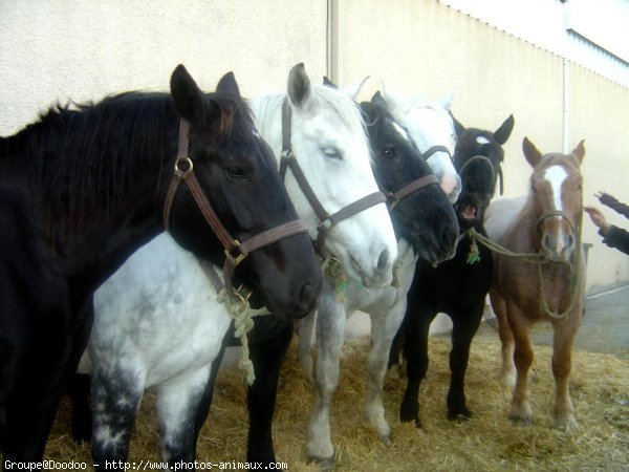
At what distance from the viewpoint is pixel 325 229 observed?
2.43 metres

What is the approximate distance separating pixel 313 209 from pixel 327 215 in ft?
0.26

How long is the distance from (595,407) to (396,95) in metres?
3.08

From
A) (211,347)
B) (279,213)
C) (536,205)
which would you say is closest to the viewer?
(279,213)

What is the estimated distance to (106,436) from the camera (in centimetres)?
209

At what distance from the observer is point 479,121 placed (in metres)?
7.74

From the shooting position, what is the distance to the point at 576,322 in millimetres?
4039

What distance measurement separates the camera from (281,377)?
448 centimetres

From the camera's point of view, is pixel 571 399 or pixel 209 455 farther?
pixel 571 399

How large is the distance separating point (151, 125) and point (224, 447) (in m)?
2.34

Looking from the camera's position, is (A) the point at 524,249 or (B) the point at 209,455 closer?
(B) the point at 209,455

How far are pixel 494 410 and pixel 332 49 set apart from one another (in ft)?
12.3

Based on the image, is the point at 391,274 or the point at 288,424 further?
the point at 288,424

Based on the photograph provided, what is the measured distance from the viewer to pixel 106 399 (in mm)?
2086

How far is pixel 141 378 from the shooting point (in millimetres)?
2115

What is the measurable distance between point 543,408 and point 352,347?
1.85 m

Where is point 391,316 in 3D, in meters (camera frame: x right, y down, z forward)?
(0.52, 0.54, 3.59)

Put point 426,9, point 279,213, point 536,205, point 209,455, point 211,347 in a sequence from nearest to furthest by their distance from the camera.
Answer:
point 279,213, point 211,347, point 209,455, point 536,205, point 426,9

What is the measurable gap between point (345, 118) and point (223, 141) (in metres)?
0.87

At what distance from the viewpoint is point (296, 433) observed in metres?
3.74

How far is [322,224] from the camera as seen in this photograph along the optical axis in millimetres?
2434

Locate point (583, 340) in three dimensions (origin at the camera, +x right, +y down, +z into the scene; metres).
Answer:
(3.53, 1.37, 7.03)

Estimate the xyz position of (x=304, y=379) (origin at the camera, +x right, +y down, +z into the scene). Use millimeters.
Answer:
(-82, 1184, 4434)
